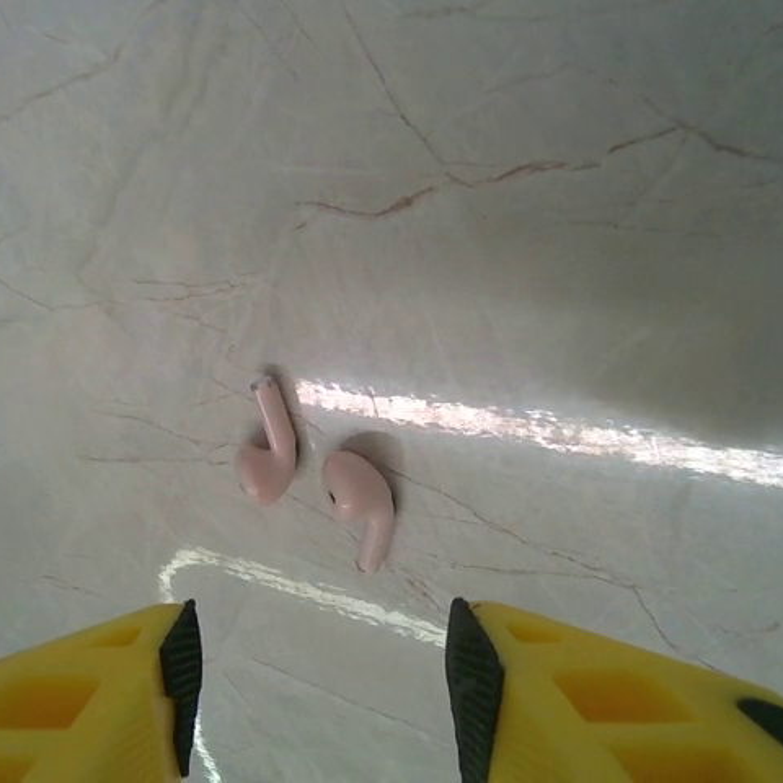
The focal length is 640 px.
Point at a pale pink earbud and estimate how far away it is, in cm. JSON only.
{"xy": [361, 493], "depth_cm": 14.5}
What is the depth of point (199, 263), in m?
0.150
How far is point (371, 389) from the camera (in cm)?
14.1
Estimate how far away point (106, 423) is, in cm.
19.2
